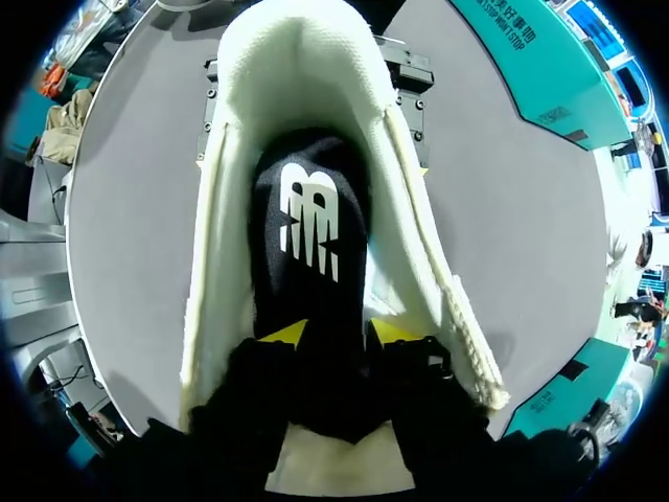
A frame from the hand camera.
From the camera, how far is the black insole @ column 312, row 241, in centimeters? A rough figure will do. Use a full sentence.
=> The camera is separated from the black insole @ column 312, row 241 by 10 centimeters.
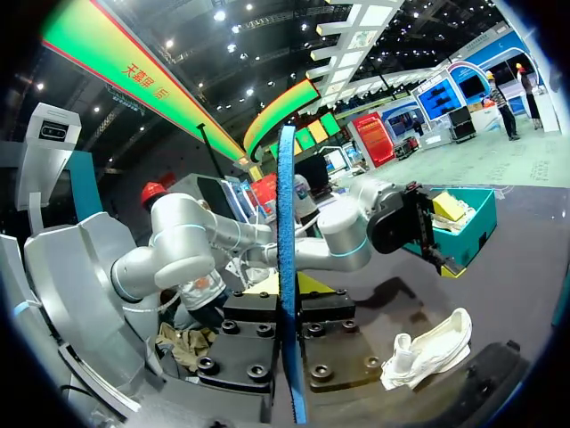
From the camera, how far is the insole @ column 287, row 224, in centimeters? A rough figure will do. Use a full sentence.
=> The camera is separated from the insole @ column 287, row 224 by 9 centimeters.
